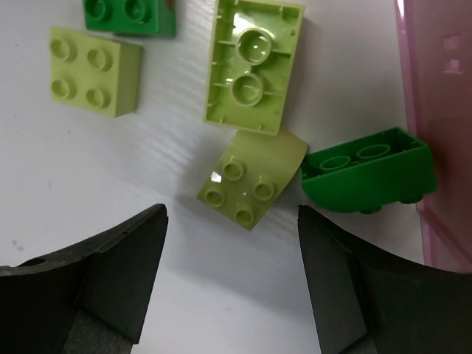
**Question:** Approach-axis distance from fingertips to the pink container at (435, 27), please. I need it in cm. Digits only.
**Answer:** 1

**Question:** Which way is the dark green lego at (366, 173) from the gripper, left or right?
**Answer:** right

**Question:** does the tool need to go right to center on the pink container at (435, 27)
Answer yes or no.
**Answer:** Yes

